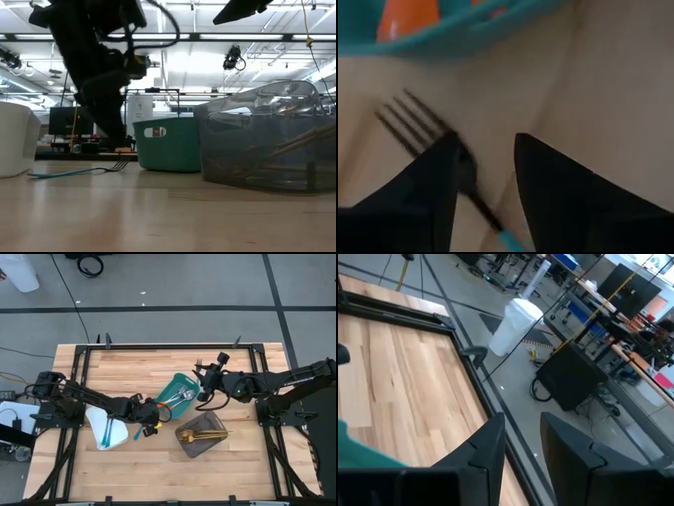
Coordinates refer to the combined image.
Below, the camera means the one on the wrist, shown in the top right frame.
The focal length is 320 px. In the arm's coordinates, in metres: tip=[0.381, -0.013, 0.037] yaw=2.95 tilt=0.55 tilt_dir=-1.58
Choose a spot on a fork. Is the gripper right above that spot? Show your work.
Fork: at (426, 129)
Where the gripper would land: (494, 152)
Offset right in the image ~ -0.033 m
Offset up in the image ~ 0.011 m
Image right, in the arm's axes = (cos(yaw), sin(yaw)) = (cos(2.95), sin(2.95)) = (-0.982, 0.190)
Image up, in the arm's axes = (-sin(yaw), cos(yaw)) = (-0.190, -0.982)
Move = offset right * image right + offset up * image up = -0.033 * (-0.982, 0.190) + 0.011 * (-0.190, -0.982) = (0.030, -0.017) m
New position = tip + move = (0.381, -0.013) + (0.030, -0.017) = (0.411, -0.030) m
Length of the move = sqrt(0.030**2 + (-0.017)**2) = 0.034 m
Lined up (within 0.02 m)? 0.034 >= 0.02, so no
